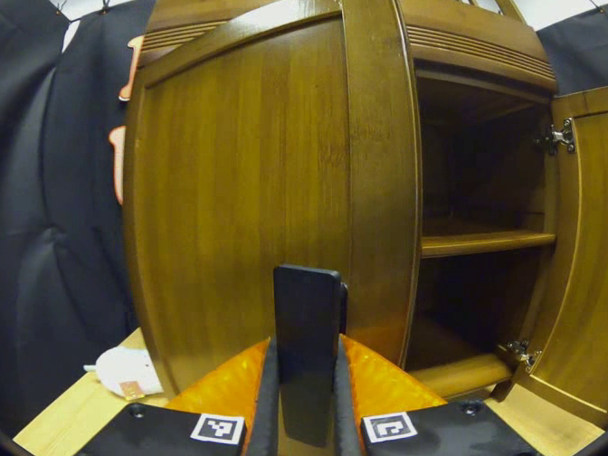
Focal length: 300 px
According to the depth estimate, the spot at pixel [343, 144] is 0.154m from the camera.
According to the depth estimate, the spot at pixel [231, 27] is 0.175m from the camera.
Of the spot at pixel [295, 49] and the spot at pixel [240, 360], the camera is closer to the spot at pixel [240, 360].
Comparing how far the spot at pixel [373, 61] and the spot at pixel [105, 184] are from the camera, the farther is the spot at pixel [105, 184].
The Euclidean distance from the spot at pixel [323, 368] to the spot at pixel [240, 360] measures 0.037m.
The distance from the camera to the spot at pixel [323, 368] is 0.111m.
